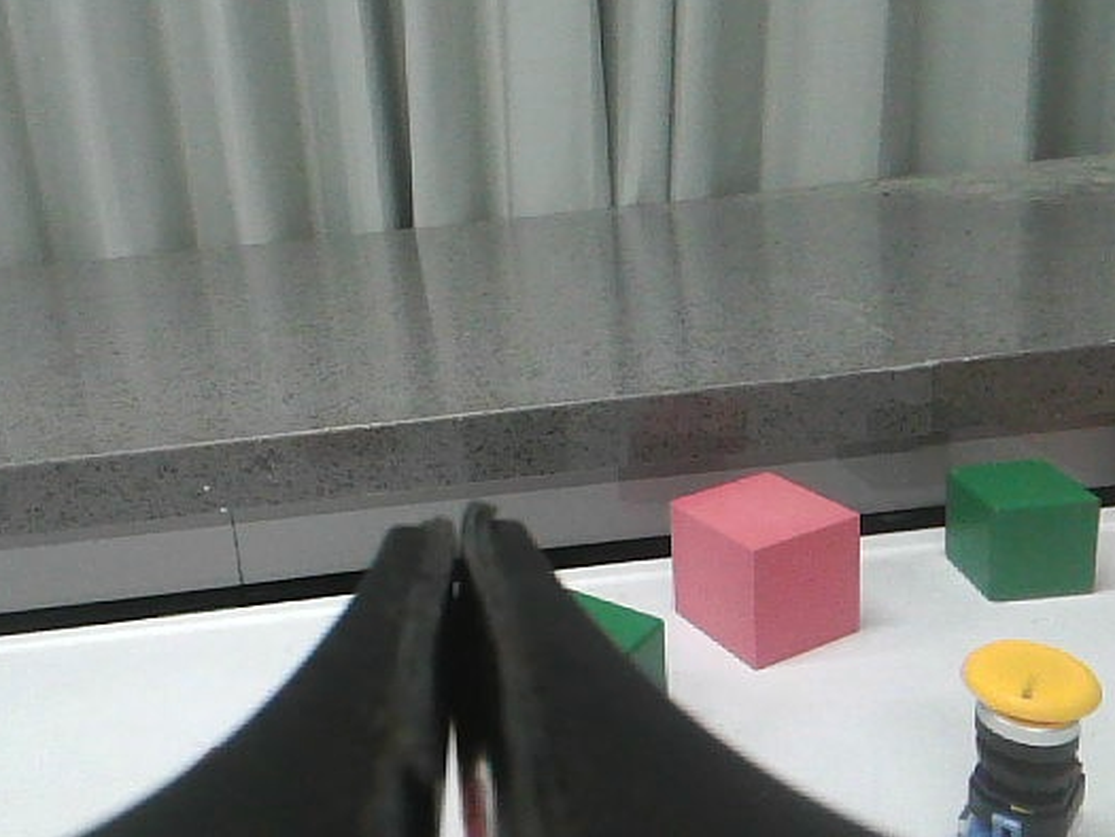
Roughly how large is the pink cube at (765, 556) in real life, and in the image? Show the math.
Real size ≈ 9.2 cm
Edges: (765, 474), (765, 663)
Size in pixels = 663 - 474 = 189 px
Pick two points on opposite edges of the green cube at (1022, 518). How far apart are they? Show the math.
Real size ≈ 6.7 cm
Edges: (1022, 462), (1022, 598)
Size in pixels = 598 - 462 = 136 px
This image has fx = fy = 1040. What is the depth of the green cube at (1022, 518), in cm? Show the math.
Distance from the camera = focal length × real size / size in pixels = 1040 × 6.7 / 136 = 51.2 cm
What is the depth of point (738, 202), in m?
1.113
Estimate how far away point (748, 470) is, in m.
0.556
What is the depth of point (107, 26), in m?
1.109
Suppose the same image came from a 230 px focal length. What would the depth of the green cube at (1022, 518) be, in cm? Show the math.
Distance from the camera = focal length × real size / size in pixels = 230 × 6.7 / 136 = 11.3 cm
